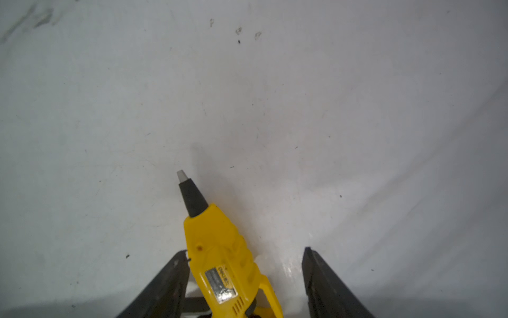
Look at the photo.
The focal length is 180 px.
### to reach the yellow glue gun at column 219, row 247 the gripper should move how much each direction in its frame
left 0.017 m / up 0.001 m / forward 0.007 m

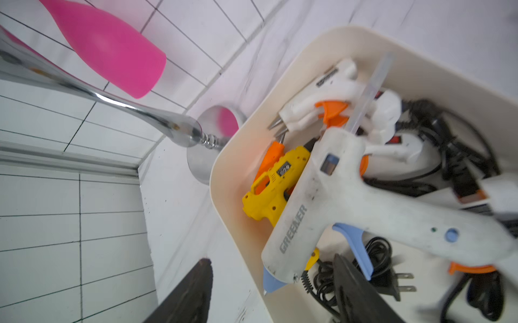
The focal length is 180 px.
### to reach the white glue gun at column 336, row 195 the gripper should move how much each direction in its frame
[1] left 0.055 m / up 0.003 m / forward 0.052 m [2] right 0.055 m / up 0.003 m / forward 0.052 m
[2]

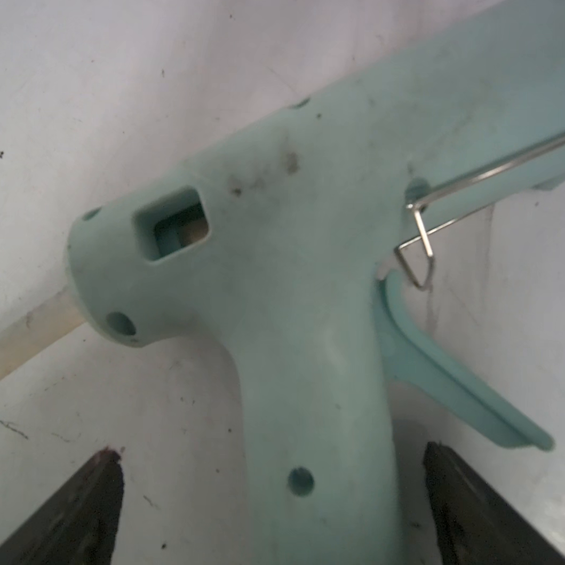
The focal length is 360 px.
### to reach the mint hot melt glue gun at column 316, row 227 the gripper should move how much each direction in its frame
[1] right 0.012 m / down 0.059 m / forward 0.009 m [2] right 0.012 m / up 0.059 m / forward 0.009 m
[2]

